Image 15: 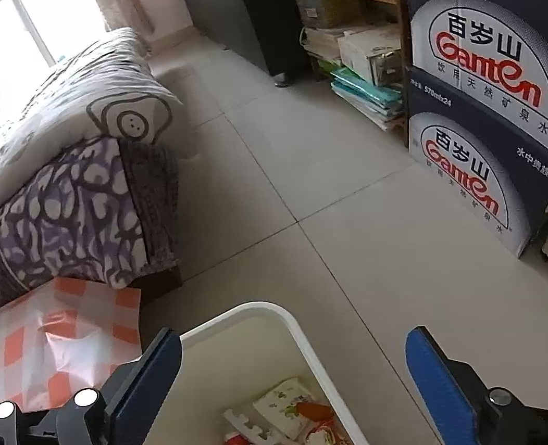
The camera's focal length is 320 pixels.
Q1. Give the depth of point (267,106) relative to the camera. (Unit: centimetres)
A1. 103.4 cm

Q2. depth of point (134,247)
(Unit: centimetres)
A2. 46.0 cm

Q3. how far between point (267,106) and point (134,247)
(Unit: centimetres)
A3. 73.9 cm

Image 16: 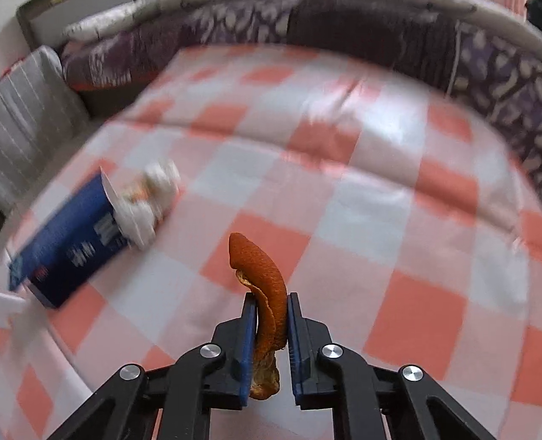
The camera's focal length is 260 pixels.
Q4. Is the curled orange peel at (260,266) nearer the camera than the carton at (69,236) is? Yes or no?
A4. Yes

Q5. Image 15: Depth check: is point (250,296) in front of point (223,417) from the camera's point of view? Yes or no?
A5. No

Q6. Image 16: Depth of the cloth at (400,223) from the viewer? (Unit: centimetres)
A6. 16.7 cm

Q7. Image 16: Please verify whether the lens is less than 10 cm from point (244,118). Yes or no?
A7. No

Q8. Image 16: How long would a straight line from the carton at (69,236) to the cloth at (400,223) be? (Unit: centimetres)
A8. 25.0 cm

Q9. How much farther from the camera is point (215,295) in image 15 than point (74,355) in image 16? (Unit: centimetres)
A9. 49.0 cm

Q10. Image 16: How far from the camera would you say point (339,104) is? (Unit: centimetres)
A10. 24.7 cm

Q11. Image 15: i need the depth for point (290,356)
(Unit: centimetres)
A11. 36.5 cm

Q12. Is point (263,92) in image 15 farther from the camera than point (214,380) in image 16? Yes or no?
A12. Yes

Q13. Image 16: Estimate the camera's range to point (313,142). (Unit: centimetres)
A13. 22.0 cm

